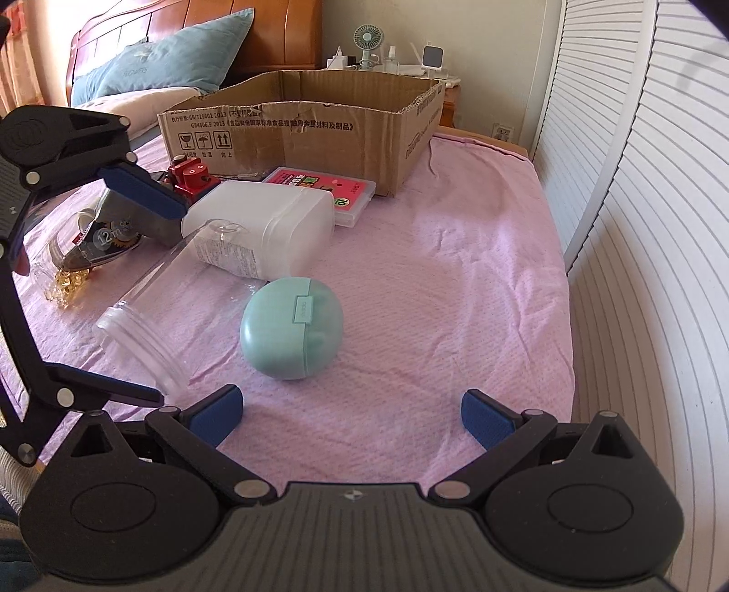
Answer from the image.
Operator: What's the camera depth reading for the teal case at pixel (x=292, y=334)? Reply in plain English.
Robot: It's roughly 152 mm from the lens.
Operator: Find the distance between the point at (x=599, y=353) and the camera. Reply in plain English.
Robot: 406 mm from the camera.
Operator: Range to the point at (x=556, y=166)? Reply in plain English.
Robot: Somewhere near 824 mm.
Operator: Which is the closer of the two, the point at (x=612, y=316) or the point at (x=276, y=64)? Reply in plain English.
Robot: I'd say the point at (x=612, y=316).
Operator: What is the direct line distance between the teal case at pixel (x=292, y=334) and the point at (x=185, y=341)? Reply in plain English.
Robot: About 71 mm apart.
